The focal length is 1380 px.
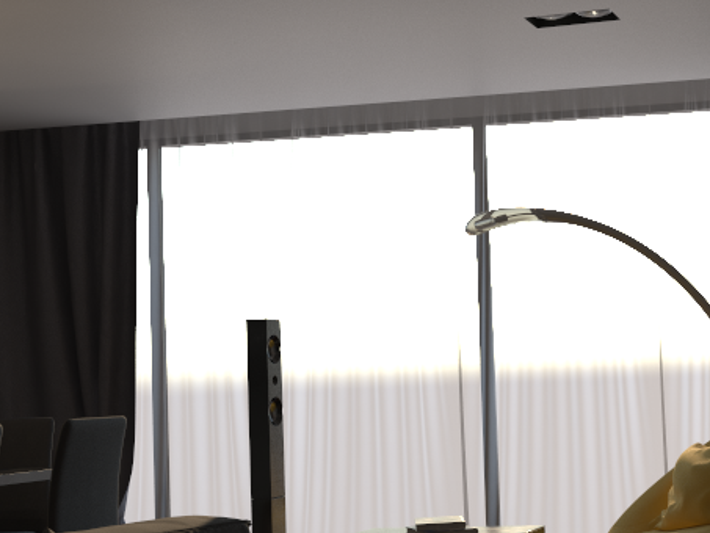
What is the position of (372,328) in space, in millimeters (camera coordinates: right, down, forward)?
(100, 341, 7711)

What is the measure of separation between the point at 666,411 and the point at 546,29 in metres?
2.36

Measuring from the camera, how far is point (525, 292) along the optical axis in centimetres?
737

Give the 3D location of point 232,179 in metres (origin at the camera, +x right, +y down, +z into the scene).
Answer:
(-0.66, -0.48, 8.03)

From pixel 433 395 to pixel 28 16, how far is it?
2.98 m

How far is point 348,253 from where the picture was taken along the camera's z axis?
778cm

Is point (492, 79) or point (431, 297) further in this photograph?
point (431, 297)

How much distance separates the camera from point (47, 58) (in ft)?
20.8

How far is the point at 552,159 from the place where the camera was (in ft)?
24.4

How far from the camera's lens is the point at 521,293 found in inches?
293

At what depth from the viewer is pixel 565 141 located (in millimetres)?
7351

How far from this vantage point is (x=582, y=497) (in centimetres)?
718

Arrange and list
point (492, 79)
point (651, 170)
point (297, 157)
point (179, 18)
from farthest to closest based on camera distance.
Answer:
point (297, 157)
point (651, 170)
point (492, 79)
point (179, 18)

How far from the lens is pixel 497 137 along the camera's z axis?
7545 millimetres

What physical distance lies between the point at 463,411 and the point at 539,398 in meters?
0.43

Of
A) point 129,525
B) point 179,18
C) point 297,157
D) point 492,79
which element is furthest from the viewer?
point 297,157

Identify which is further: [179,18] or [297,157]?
[297,157]

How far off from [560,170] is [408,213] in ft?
2.87

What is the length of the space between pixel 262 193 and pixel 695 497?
11.7 feet

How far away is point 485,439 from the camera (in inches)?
290

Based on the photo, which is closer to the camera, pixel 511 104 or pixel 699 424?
pixel 699 424

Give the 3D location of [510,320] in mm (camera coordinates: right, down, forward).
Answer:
(826, 289, 7406)

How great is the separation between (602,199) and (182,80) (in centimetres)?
222
